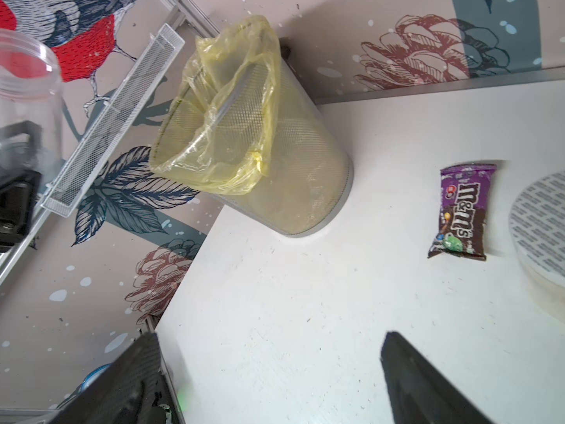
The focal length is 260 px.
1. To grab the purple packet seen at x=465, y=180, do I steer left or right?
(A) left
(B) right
(B)
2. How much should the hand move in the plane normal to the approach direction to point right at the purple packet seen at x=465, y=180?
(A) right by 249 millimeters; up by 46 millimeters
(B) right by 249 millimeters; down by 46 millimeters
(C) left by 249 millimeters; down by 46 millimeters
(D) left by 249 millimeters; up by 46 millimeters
(B)
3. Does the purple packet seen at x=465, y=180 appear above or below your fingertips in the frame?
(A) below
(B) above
(B)
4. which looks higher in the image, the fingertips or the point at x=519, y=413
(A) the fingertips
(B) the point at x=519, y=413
(A)
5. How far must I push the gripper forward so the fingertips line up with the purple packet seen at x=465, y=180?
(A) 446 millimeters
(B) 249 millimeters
(B)
